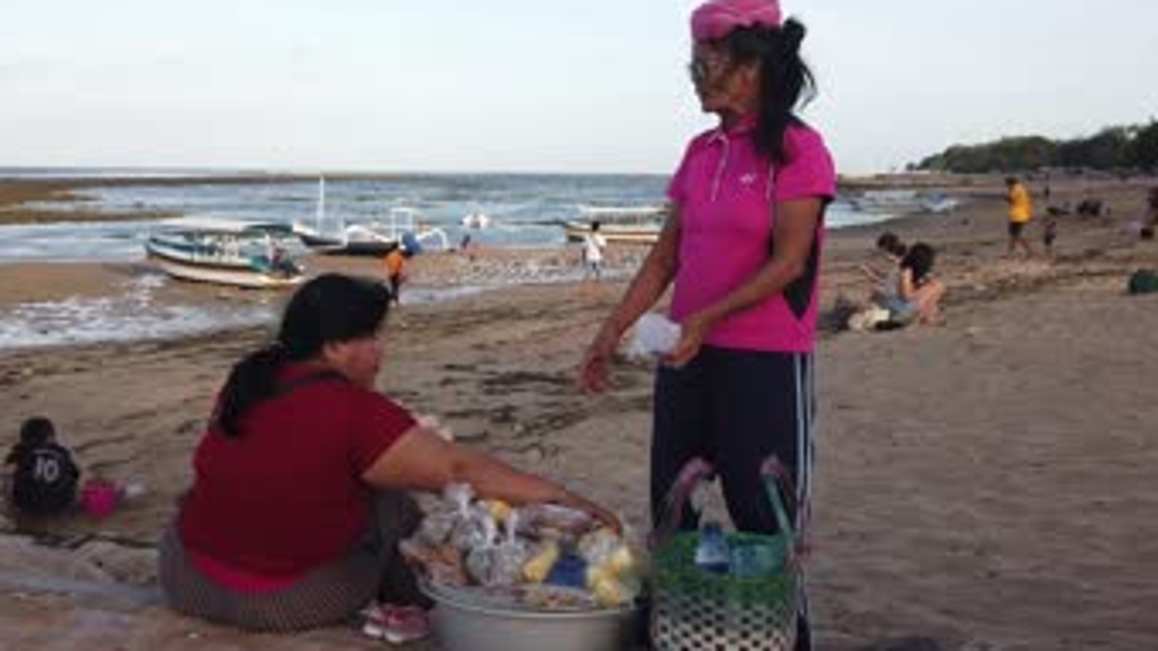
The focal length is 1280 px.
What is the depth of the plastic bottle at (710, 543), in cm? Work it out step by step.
Edge pixels: (712, 521), (712, 571)
Actual size ≈ 12.8 cm
Size in the image = 571 - 521 = 50 px
Distance from the camera = focal length × actual size / size in the image = 1280 × 12.8 / 50 = 327.7 cm
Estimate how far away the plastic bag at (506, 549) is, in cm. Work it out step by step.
Edge pixels: (513, 512), (507, 586)
Actual size ≈ 19.4 cm
Size in the image = √((513 - 507)² + (586 - 512)²) = 74 px
Distance from the camera = focal length × actual size / size in the image = 1280 × 19.4 / 74 = 335.6 cm
